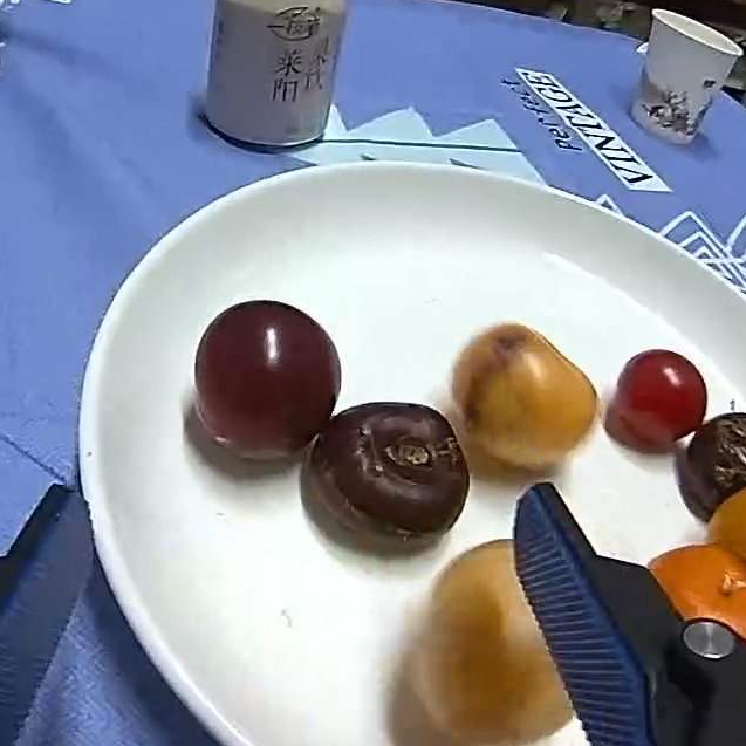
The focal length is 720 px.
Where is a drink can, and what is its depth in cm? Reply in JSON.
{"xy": [278, 31], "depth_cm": 31.2}
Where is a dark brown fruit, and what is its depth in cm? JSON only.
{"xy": [389, 470], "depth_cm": 17.5}
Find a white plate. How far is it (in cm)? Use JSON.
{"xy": [278, 628], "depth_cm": 15.9}
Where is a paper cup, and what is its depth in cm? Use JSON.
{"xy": [688, 57], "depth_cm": 42.6}
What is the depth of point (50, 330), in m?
0.234
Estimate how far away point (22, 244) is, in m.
0.268
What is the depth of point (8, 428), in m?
0.201
